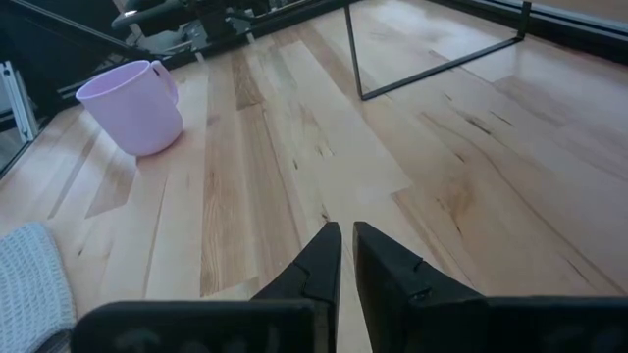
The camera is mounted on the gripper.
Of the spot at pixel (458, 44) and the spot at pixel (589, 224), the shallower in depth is the spot at pixel (589, 224).
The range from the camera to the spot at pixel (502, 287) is 17 cm.
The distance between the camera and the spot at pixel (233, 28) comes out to 63 cm.
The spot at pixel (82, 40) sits 58 cm from the camera.
